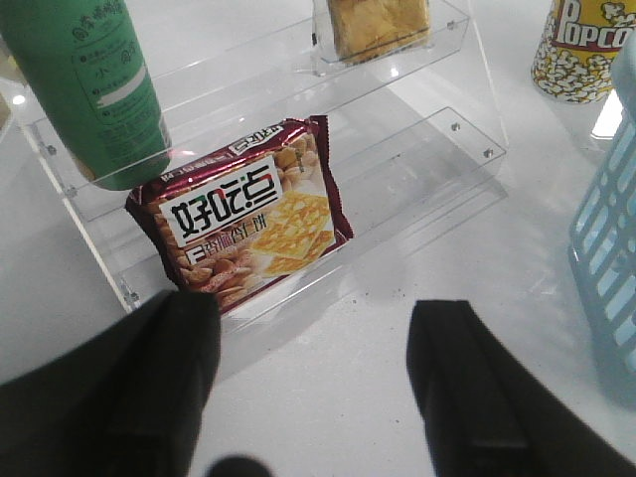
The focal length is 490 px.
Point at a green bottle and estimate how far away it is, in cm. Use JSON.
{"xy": [76, 50], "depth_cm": 25.2}
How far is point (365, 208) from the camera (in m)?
0.451
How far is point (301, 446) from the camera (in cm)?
33.1
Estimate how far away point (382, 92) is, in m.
0.550
